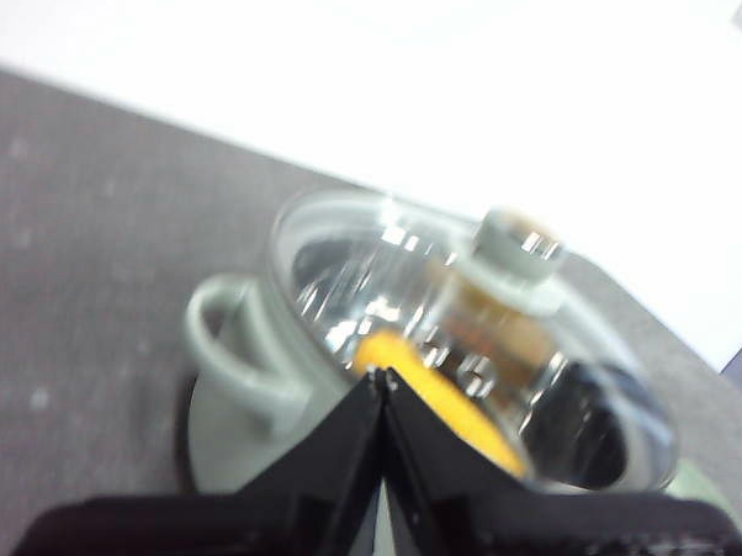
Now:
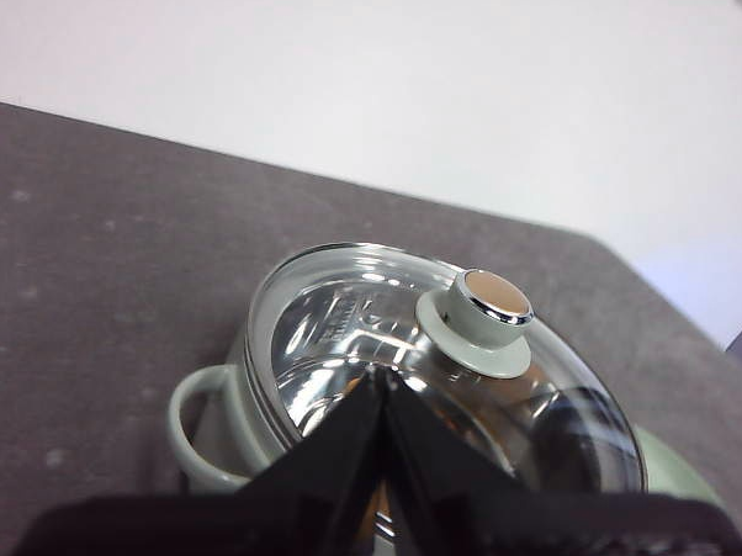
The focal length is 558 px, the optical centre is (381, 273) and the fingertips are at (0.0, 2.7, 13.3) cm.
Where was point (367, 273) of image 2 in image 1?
[384, 233]
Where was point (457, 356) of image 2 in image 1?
[488, 287]
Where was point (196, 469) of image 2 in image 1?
[217, 370]
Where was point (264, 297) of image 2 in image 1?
[284, 228]
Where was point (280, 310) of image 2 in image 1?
[299, 246]
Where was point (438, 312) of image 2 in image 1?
[466, 249]
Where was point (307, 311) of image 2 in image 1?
[323, 261]
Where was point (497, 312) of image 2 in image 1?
[529, 245]
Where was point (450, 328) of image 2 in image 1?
[481, 258]
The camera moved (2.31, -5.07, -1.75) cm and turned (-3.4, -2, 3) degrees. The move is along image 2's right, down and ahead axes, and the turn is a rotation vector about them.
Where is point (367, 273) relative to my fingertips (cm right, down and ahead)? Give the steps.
Match in image 1: (384, 233)
Lens distortion: small
With the camera's turn undone = (384, 233) rotated by (3.4, 2, -3) degrees = (401, 199)
Disparity in y = 199 - 273 = -74 px
Pixels from centre = 199 - 273 = -74 px
Depth = (focal length * move down - pixels from centre * move ahead) / disparity = (558 * (-5.07) - (-74) * (-1.75)) / (-74) = (-2829.06 - 129.5) / (-74) = -2958.56 / (-74) = 40.0 cm
Right of the camera = (x - centre x) * depth / focal length = (367 - 381) * 40.0 / 558 = -1.0 cm
Down from the camera = (y - centre y) * depth / focal length = (273 - 273) * 40.0 / 558 = 0.0 cm
Offset = (right, down, depth) - fingertips = (-1.0, 0.0, 40.0) - (0.0, 2.7, 13.3) = (-1.0, -2.7, 26.7) cm
If I closed now, would that point be between the fingertips? no
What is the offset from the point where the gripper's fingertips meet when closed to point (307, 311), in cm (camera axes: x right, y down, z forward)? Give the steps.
Match in image 1: (323, 261)
Lens distortion: small
With the camera's turn undone = (323, 261) rotated by (3.4, 2, -3) degrees = (341, 230)
Disparity in y = 230 - 311 = -81 px
Pixels from centre = 230 - 273 = -43 px
Depth = (focal length * move down - pixels from centre * move ahead) / disparity = (558 * (-5.07) - (-43) * (-1.75)) / (-81) = (-2829.06 - 75.25) / (-81) = -2904.31 / (-81) = 35.9 cm
Right of the camera = (x - centre x) * depth / focal length = (307 - 381) * 35.9 / 558 = -4.8 cm
Down from the camera = (y - centre y) * depth / focal length = (311 - 273) * 35.9 / 558 = 2.4 cm
Offset = (right, down, depth) - fingertips = (-4.8, 2.4, 35.9) - (0.0, 2.7, 13.3) = (-4.8, -0.3, 22.6) cm
If I closed now, would that point be between the fingertips? no
